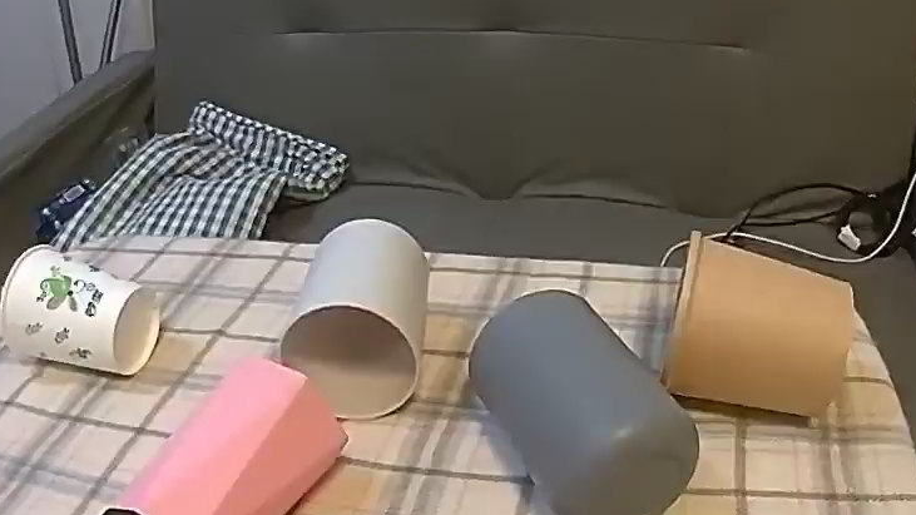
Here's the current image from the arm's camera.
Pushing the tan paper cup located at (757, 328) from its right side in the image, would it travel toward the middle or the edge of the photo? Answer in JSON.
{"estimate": "the middle"}
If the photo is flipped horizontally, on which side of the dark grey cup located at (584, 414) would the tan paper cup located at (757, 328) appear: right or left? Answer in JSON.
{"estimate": "left"}
